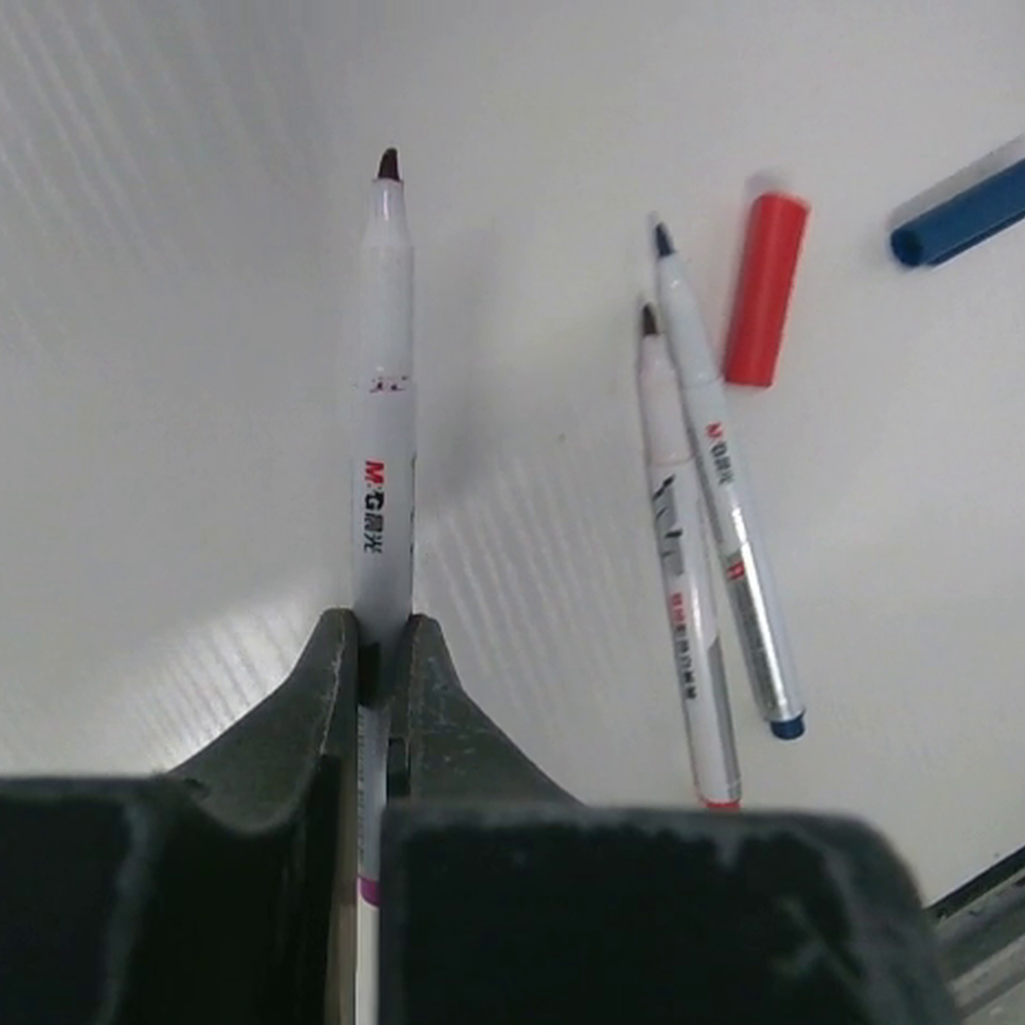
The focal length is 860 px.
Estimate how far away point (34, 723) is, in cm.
17.5
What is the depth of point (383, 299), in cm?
12.4
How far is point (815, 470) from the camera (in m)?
0.215
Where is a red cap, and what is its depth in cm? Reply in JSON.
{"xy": [775, 213], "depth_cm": 18.7}
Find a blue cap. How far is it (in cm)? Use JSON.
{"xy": [995, 203], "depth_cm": 20.2}
